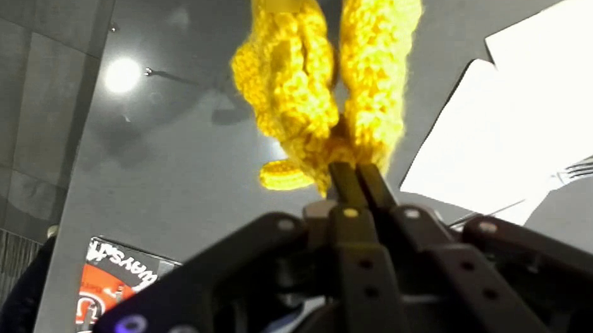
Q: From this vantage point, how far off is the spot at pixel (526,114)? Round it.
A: 19 in
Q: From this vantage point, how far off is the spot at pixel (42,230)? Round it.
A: 70 in
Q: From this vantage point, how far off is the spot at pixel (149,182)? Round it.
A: 22 in
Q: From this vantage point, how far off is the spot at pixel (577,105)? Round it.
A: 18 in
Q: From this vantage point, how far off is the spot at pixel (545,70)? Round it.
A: 18 in
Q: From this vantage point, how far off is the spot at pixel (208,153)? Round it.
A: 21 in
